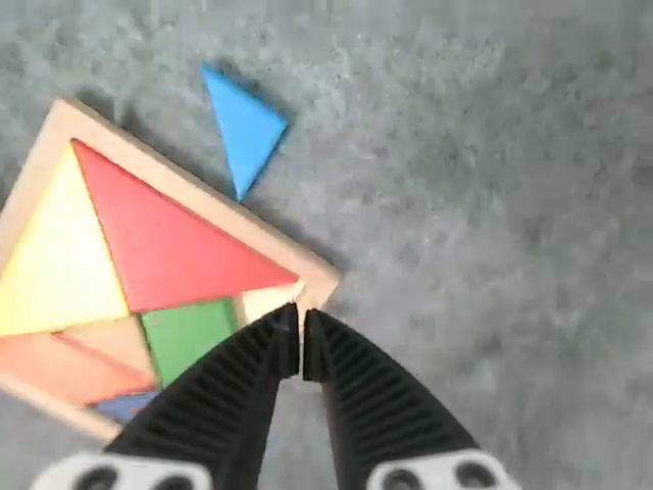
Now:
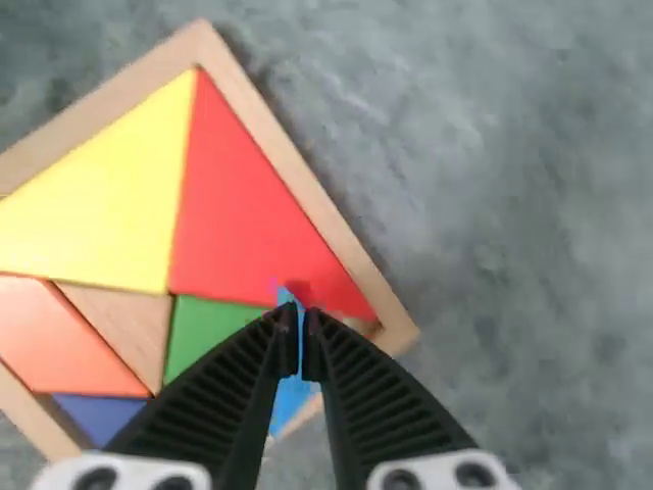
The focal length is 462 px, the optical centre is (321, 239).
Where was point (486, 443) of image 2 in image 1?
[441, 344]
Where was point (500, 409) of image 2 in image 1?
[443, 314]
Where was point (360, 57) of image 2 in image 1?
[202, 66]
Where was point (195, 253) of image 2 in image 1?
[137, 279]
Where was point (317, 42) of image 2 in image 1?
[162, 68]
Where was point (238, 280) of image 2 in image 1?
[177, 288]
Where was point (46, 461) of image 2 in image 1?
hidden
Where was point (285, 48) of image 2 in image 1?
[139, 86]
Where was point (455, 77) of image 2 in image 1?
[291, 48]
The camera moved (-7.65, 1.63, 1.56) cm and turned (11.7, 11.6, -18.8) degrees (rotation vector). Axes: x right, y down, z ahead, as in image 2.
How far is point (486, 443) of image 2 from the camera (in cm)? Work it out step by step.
Match in image 1: (441, 344)
Lens distortion: small
Without the rotation = (441, 344) rotated by (-11.7, -11.6, 18.8) degrees = (294, 465)
Parallax in x = 294 − 486 = -192 px
Pixels from centre = 294 − 321 = -27 px
Depth = (focal length × move right − pixels from centre × move ahead) / parallax = (462 × (-7.65) − (-27) × 1.56) / (-192) = (-3534.3 − (-42.12)) / (-192) = -3492.18 / (-192) = 18.2 cm
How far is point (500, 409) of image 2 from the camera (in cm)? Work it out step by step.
Match in image 1: (443, 314)
Lens distortion: small
Without the rotation = (443, 314) rotated by (-11.7, -11.6, 18.8) degrees = (305, 433)
Parallax in x = 305 − 500 = -195 px
Pixels from centre = 305 − 321 = -16 px
Depth = (focal length × move right − pixels from centre × move ahead) / parallax = (462 × (-7.65) − (-16) × 1.56) / (-195) = (-3534.3 − (-24.96)) / (-195) = -3509.34 / (-195) = 18.0 cm
